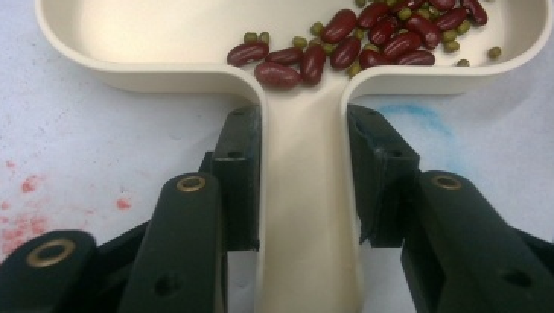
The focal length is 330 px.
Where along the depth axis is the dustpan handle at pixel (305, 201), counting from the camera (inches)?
Roughly 4.0 in from the viewpoint.
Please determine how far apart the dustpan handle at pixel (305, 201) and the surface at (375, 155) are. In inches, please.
~1.4 in
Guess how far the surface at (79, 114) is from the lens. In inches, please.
Roughly 4.8 in from the viewpoint.
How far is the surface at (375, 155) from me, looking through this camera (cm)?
It's about 7.3 cm away.
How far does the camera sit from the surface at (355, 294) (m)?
Around 0.090 m.
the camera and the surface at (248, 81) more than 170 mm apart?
no
